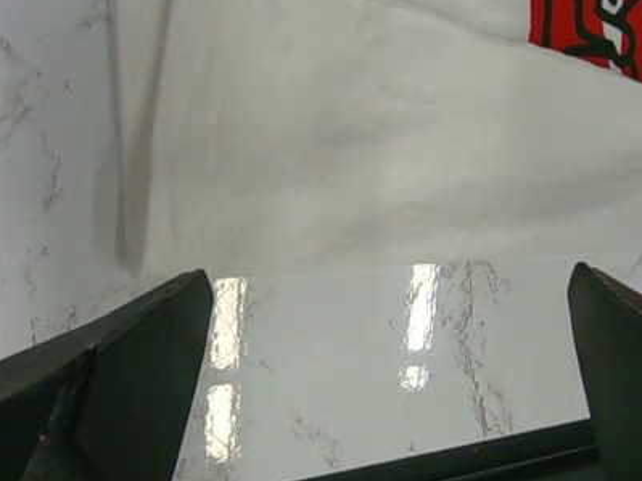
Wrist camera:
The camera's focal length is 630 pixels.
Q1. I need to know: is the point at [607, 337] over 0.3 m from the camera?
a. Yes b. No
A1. b

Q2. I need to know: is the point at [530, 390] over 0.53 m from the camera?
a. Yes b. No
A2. b

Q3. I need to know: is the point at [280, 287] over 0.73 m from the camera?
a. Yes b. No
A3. b

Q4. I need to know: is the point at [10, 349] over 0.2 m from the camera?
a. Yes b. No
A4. a

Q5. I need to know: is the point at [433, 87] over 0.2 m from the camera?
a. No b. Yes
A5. b

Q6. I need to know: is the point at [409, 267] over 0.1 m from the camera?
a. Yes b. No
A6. a

